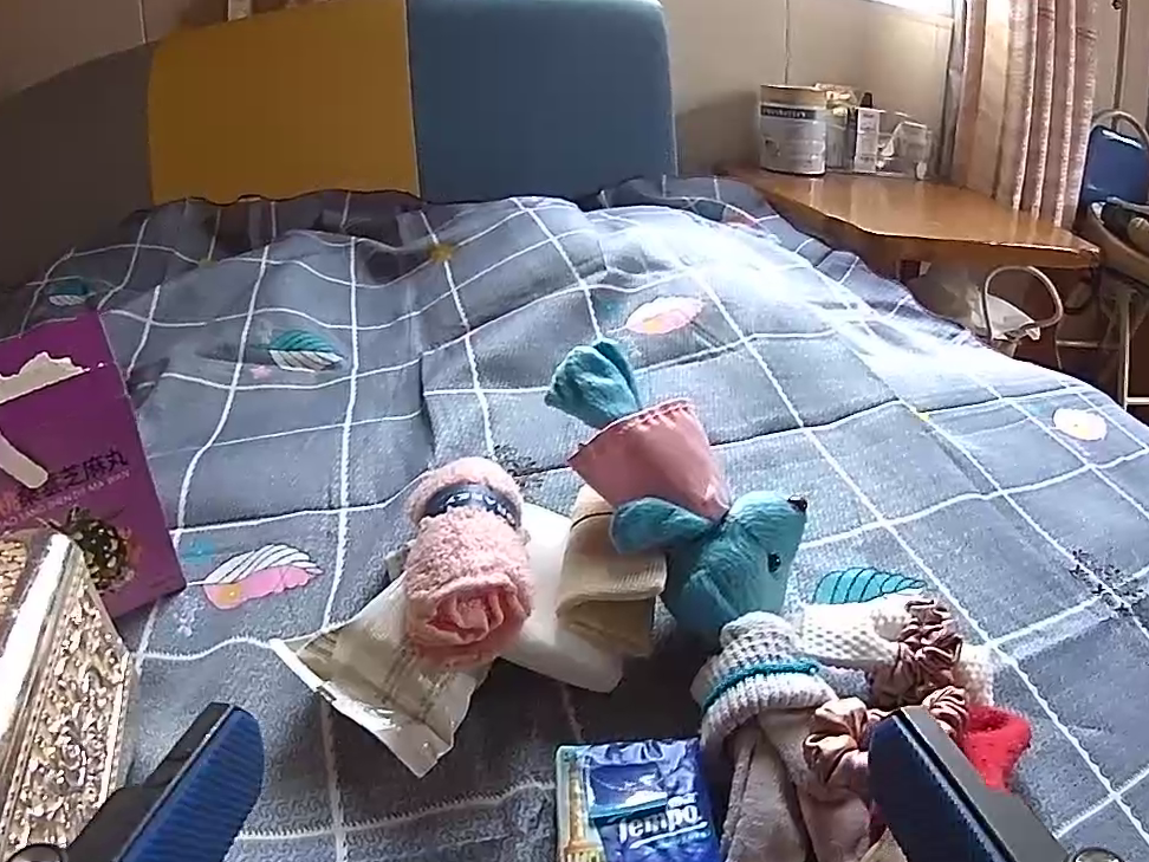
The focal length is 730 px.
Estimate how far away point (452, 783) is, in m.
0.265
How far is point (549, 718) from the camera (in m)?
0.293
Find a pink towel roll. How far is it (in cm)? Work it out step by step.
Pixel: (467, 563)
Endpoints: (406, 564), (527, 558)
Span in the image = sqrt((527 - 406)^2 + (564 - 558)^2) = 121 px
Actual span ≈ 4.7 cm
Distance from the camera = focal length * actual span / span in the image = 730 * 4.7 / 121 = 28.4 cm
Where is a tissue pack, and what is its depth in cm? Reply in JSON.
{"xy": [638, 850], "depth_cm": 21.3}
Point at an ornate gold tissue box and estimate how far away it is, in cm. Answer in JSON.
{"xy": [1, 750], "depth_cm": 15.4}
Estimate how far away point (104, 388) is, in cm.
28.1
